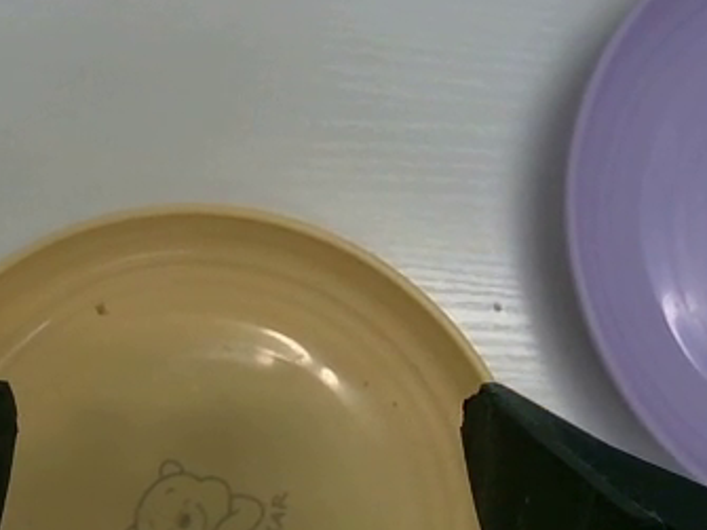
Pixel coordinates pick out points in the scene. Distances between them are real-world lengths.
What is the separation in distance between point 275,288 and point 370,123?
0.062 meters

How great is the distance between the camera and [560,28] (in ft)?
0.915

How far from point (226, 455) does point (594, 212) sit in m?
0.132

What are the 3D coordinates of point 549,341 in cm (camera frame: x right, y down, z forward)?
(6.0, 2.4, 26.5)

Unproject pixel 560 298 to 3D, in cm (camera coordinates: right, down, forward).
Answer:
(6.3, 1.1, 26.7)

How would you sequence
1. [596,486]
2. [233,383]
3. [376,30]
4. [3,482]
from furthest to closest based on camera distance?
[376,30] > [233,383] > [3,482] > [596,486]

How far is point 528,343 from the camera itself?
265 millimetres

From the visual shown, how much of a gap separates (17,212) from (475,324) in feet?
0.494

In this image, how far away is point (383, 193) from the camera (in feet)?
0.880

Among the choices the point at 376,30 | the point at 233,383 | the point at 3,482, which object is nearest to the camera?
the point at 3,482

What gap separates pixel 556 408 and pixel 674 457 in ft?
0.117

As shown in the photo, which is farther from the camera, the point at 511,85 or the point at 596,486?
the point at 511,85

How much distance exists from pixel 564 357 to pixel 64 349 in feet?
0.508

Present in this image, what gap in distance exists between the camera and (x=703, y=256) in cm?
26.8

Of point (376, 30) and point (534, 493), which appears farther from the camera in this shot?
point (376, 30)

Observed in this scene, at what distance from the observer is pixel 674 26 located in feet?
0.872

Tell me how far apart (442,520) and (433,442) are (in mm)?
23

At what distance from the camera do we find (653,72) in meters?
0.266

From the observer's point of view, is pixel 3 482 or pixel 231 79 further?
pixel 231 79

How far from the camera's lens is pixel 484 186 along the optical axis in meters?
0.270

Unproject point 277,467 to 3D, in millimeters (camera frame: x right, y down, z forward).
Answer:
(-23, 62, 251)

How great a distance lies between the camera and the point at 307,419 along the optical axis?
0.253m

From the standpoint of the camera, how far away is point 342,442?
0.253m
